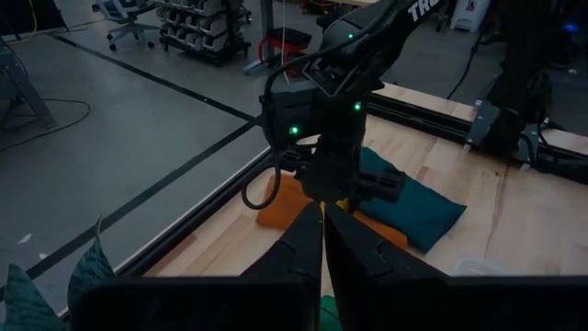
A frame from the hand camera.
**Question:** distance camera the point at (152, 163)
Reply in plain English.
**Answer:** The z-distance from the camera to the point at (152, 163) is 193 cm.

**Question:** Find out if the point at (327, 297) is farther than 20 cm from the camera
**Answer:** Yes.

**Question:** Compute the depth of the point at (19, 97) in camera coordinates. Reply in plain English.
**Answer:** The camera is separated from the point at (19, 97) by 229 cm.

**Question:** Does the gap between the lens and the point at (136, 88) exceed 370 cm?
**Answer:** No.

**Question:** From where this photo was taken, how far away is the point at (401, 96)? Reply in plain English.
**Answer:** The distance between the lens and the point at (401, 96) is 79 cm.

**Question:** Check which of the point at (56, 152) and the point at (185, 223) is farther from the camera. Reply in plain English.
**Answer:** Checking the point at (56, 152) against the point at (185, 223), the farther from the camera turns out to be the point at (56, 152).

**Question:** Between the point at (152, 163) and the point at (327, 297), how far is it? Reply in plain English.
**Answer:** The distance separating the point at (327, 297) and the point at (152, 163) is roughly 187 cm.

